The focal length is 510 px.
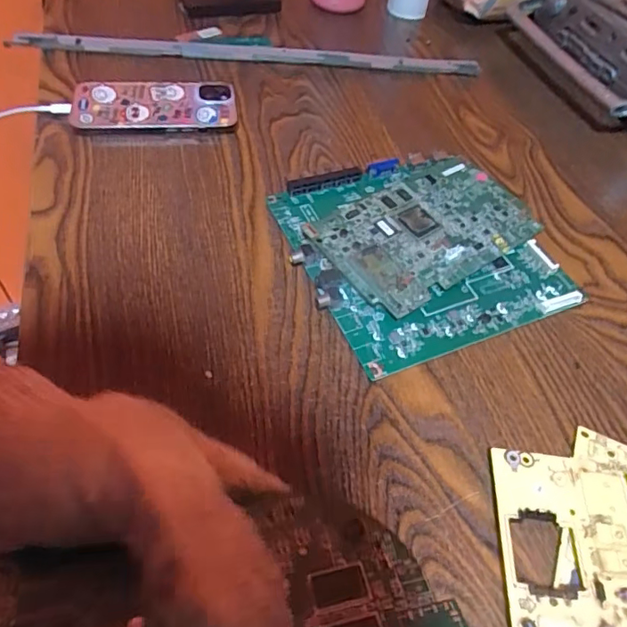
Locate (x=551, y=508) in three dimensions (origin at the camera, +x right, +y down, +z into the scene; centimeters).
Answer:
(13.1, 10.7, 28.2)

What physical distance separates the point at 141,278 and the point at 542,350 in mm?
283

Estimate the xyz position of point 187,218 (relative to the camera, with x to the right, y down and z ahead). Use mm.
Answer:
(-98, -74, 400)

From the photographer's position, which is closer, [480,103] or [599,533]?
[599,533]

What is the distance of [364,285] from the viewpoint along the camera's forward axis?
0.356 metres

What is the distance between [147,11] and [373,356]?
0.547m

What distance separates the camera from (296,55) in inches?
20.72

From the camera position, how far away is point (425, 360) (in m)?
0.339

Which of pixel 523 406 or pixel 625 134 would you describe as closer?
pixel 523 406

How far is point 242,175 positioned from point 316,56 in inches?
7.06

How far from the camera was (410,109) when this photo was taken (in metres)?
0.494

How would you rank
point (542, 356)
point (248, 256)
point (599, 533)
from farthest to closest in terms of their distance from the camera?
1. point (248, 256)
2. point (542, 356)
3. point (599, 533)

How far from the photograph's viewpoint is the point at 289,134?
462 millimetres

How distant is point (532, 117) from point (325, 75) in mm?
209

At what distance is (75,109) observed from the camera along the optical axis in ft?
1.532

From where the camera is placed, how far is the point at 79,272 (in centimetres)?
36.5

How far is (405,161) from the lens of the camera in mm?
438

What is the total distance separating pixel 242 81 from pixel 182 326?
28.8cm

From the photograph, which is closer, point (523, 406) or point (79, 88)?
point (523, 406)

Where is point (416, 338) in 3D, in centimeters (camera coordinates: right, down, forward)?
(6.9, 1.7, 34.5)

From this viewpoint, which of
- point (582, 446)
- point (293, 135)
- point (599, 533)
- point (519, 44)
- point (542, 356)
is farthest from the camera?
point (519, 44)

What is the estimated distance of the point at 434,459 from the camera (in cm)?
30.3

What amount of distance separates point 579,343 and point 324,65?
0.361 meters
